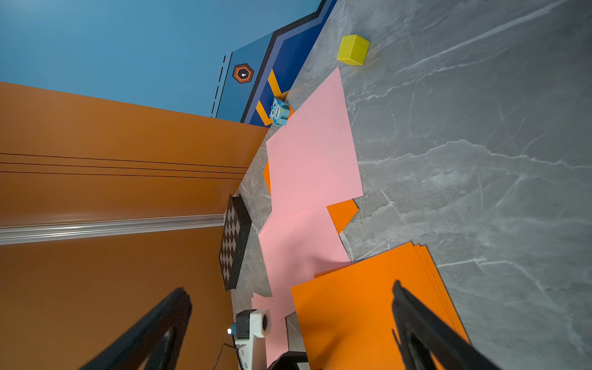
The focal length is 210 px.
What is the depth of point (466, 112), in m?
0.201
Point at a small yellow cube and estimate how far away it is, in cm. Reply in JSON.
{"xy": [353, 49], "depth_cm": 29.1}
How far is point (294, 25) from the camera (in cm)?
40.1
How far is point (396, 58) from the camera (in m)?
0.264
